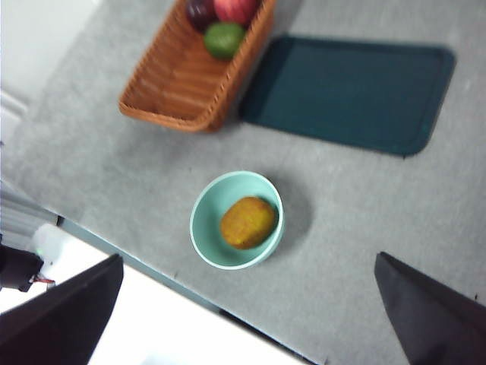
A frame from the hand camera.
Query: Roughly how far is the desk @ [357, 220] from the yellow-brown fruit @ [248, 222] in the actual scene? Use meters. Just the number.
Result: 0.128
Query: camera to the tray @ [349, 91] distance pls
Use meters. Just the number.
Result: 0.468
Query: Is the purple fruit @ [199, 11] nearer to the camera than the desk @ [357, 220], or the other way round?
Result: desk
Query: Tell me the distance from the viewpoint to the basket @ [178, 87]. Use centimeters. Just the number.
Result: 59.3
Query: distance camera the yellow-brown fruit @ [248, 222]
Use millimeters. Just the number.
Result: 412
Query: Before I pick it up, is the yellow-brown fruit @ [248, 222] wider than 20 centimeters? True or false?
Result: False
